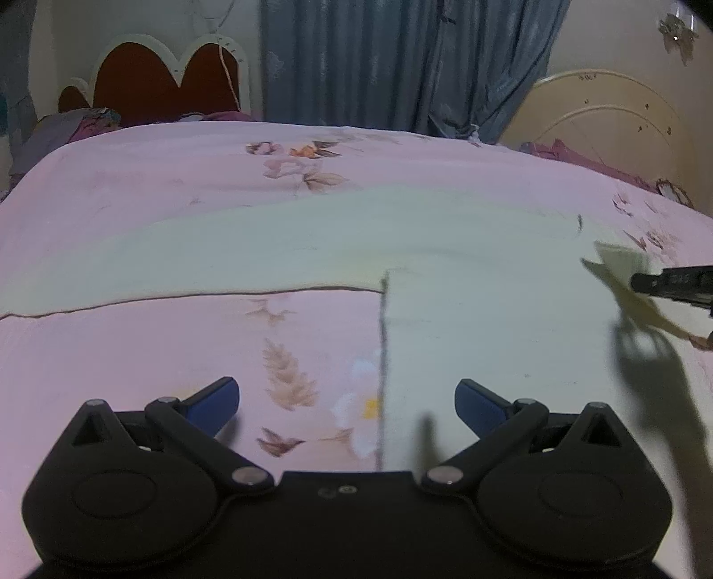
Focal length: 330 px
How far into the scene is the pink floral bedspread at (134,356), counting from the camera? Tell me briefly.
Roughly 19.0 centimetres from the viewpoint.
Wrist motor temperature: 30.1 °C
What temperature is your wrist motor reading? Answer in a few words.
30.1 °C
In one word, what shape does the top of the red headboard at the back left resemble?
Heart
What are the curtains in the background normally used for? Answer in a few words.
Covering a window
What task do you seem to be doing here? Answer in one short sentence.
Spreading out or folding a pale green cloth item on a bed.
